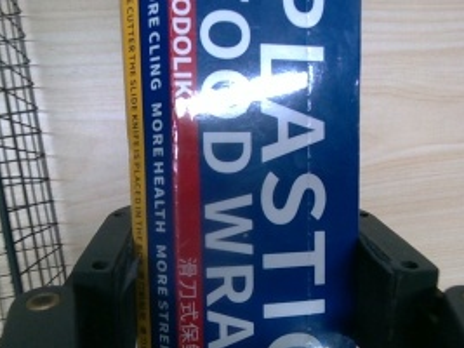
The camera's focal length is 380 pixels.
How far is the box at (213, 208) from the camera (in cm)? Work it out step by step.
True size ≈ 4.7 cm
Endpoints: (132, 208), (357, 208)
Size in pixels = 357 − 132 = 225 px
Distance = focal length × true size ÷ size in pixels = 380 × 4.7 ÷ 225 = 7.9 cm
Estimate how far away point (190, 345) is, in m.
0.08
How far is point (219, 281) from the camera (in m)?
0.08
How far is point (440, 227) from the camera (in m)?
0.25
